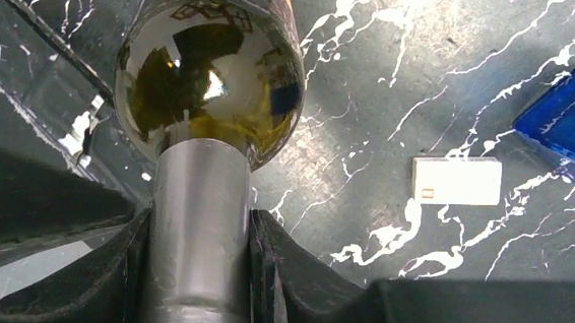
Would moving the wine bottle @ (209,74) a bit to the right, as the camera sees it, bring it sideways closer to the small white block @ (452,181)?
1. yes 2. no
1
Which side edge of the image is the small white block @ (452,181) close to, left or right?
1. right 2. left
1
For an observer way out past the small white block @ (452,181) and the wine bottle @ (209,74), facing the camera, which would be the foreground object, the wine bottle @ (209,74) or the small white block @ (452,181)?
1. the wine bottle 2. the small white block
2
